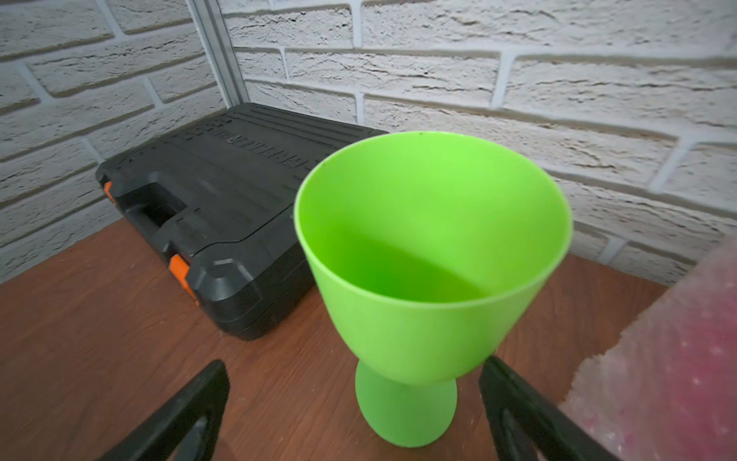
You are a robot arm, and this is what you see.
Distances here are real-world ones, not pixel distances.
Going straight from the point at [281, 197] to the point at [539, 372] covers 25.1 cm.
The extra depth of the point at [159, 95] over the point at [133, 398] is 22.8 cm.
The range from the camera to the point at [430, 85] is 30.1 cm.
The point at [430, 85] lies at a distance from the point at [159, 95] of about 44.3 cm.
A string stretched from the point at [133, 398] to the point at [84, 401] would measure 4.4 cm.
